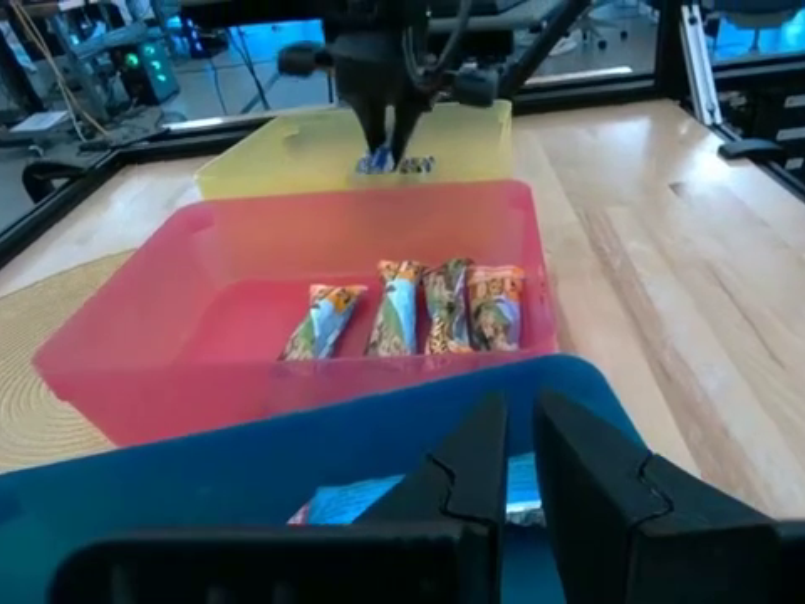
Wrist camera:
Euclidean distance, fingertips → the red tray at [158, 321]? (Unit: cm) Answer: I estimate 29.9 cm.
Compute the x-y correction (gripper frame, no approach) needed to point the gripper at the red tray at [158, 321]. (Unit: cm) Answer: The gripper should go 19.9 cm to the left and 6.6 cm down.
